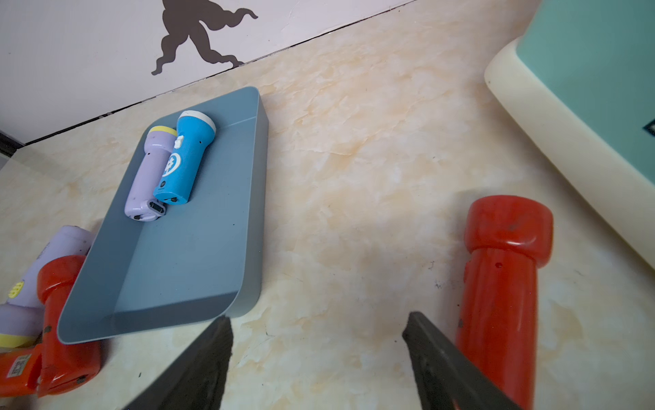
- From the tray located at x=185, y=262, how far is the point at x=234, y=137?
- 170 mm
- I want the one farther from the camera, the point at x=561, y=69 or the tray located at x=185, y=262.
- The tray located at x=185, y=262
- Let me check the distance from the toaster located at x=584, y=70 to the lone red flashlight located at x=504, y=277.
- 130 mm
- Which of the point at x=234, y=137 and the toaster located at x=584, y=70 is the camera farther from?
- The point at x=234, y=137
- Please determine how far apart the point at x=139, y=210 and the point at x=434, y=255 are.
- 320 mm
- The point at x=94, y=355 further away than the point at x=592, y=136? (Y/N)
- Y
